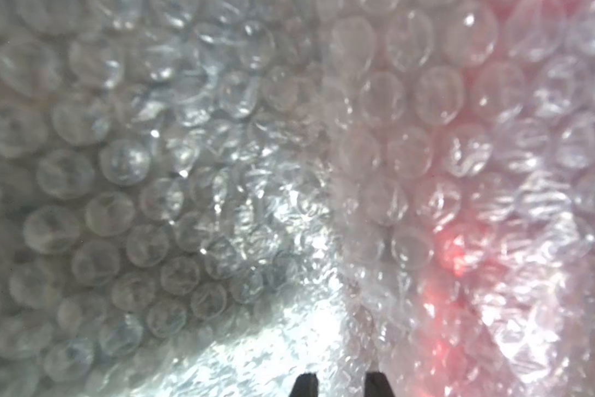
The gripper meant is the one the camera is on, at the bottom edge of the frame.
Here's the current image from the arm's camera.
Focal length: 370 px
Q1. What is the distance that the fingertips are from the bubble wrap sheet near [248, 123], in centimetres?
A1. 6.9 centimetres from the fingertips.

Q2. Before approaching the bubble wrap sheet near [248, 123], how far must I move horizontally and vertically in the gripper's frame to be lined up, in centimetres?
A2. Move the gripper 2.2 centimetres left and 6.1 centimetres up.

